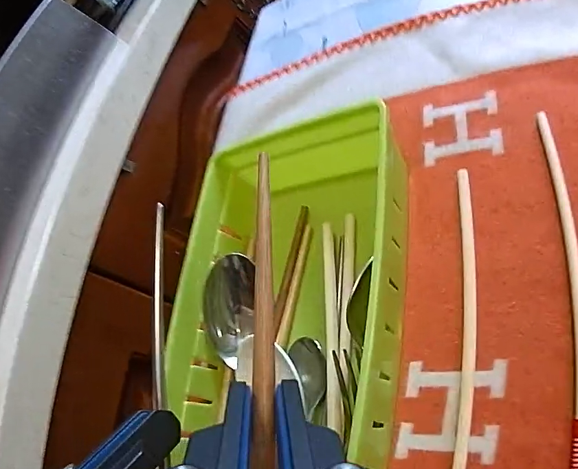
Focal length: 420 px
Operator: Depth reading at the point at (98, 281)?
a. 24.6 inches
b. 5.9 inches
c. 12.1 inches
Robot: c
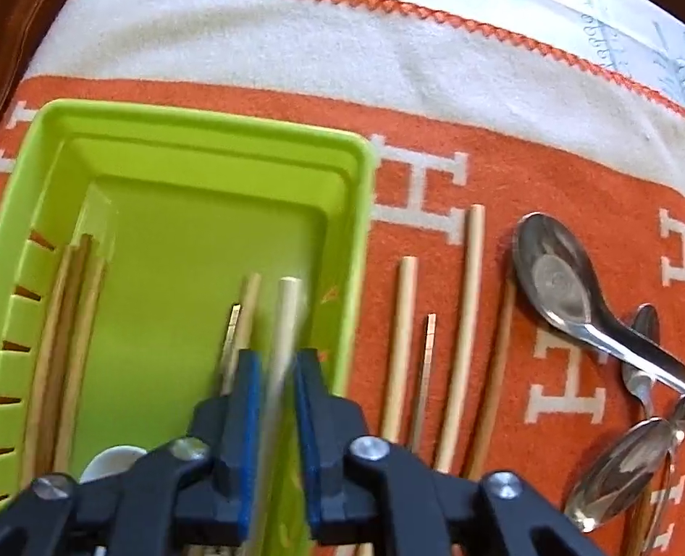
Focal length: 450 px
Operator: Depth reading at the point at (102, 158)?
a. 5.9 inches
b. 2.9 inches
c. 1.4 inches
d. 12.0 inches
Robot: a
